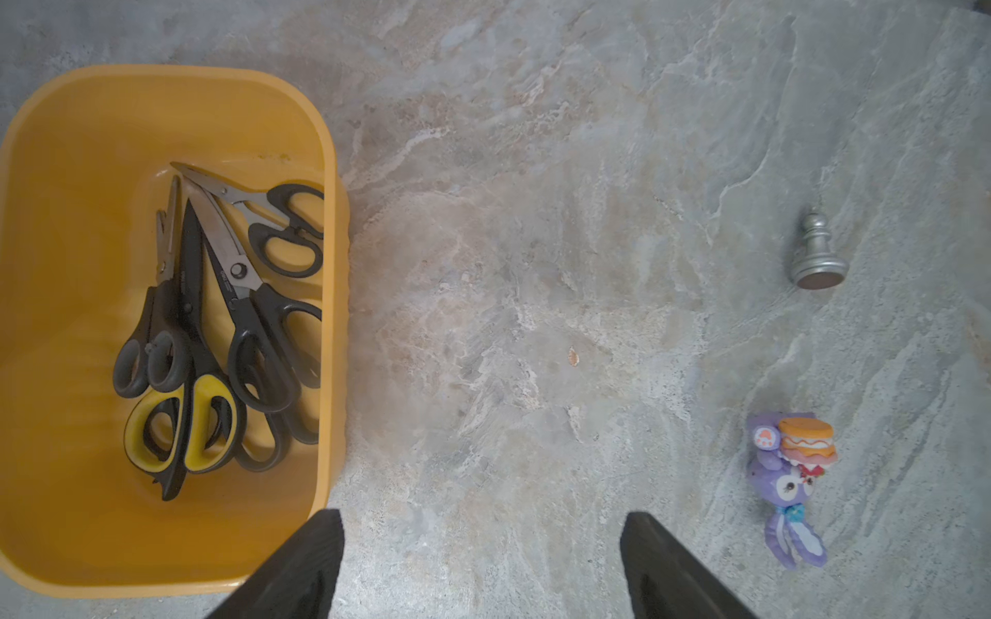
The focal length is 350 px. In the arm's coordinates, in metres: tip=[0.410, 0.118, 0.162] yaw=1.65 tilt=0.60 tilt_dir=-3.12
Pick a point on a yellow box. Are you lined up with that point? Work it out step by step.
Yellow box: at (94, 538)
Spot straight below the gripper: (473, 436)
Offset right in the picture ~ -0.203 m
Offset up in the picture ~ -0.042 m
Picture right, in the arm's axes = (cos(yaw), sin(yaw)) = (cos(1.65), sin(1.65)) = (-0.079, 0.997)
Picture up, in the arm's axes = (-sin(yaw), cos(yaw)) = (-0.997, -0.079)
Move = offset right * picture right + offset up * picture up = -0.203 * (-0.079, 0.997) + (-0.042) * (-0.997, -0.079) = (0.058, -0.199) m
New position = tip + move = (0.410, 0.118) + (0.058, -0.199) = (0.468, -0.081) m
Distance to move = sqrt(0.058**2 + (-0.199)**2) = 0.207 m
Lined up (within 0.02 m)? 0.207 >= 0.02, so no
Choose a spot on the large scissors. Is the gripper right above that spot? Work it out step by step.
Large scissors: at (270, 200)
Spot straight below the gripper: (473, 436)
Offset right in the picture ~ -0.142 m
Offset up in the picture ~ 0.152 m
Picture right, in the arm's axes = (cos(yaw), sin(yaw)) = (cos(1.65), sin(1.65)) = (-0.079, 0.997)
Picture up, in the arm's axes = (-sin(yaw), cos(yaw)) = (-0.997, -0.079)
Move = offset right * picture right + offset up * picture up = -0.142 * (-0.079, 0.997) + 0.152 * (-0.997, -0.079) = (-0.140, -0.154) m
New position = tip + move = (0.410, 0.118) + (-0.140, -0.154) = (0.270, -0.036) m
Distance to move = sqrt((-0.140)**2 + (-0.154)**2) = 0.208 m
Lined up (within 0.02 m)? 0.208 >= 0.02, so no
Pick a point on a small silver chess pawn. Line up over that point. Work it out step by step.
Small silver chess pawn: at (817, 272)
Spot straight below the gripper: (473, 436)
Offset right in the picture ~ 0.235 m
Offset up in the picture ~ 0.107 m
Picture right, in the arm's axes = (cos(yaw), sin(yaw)) = (cos(1.65), sin(1.65)) = (-0.079, 0.997)
Picture up, in the arm's axes = (-sin(yaw), cos(yaw)) = (-0.997, -0.079)
Move = offset right * picture right + offset up * picture up = 0.235 * (-0.079, 0.997) + 0.107 * (-0.997, -0.079) = (-0.125, 0.226) m
New position = tip + move = (0.410, 0.118) + (-0.125, 0.226) = (0.285, 0.344) m
Distance to move = sqrt((-0.125)**2 + 0.226**2) = 0.258 m
Lined up already (within 0.02 m)? 0.258 >= 0.02, so no
